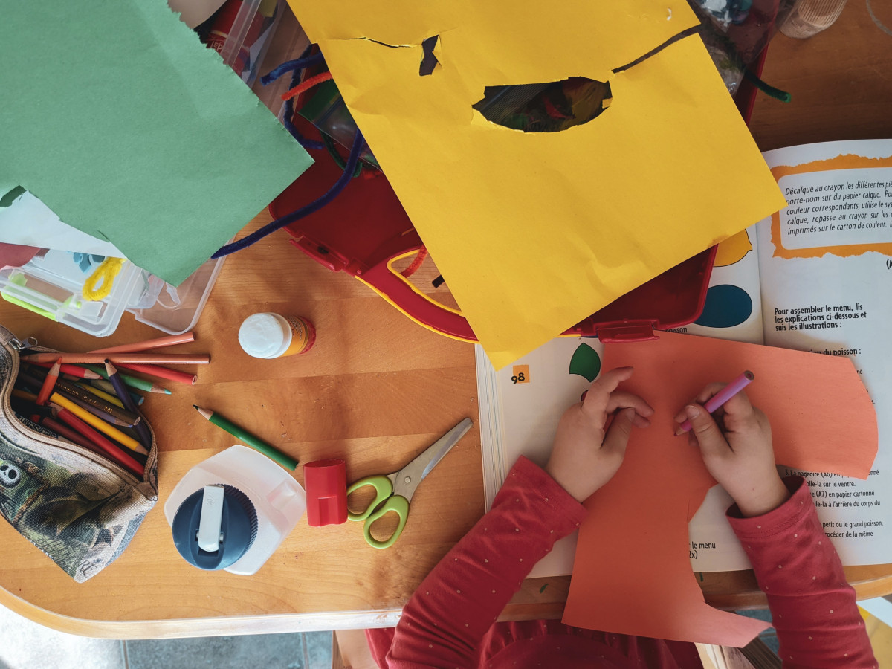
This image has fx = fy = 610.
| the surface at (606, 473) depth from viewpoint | 20.2 in. |
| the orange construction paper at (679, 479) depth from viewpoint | 20.5 in. |
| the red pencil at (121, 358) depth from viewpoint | 21.0 in. |
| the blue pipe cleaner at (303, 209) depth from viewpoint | 16.7 in. |
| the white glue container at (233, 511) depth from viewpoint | 19.0 in. |
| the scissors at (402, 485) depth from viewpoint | 20.8 in. |
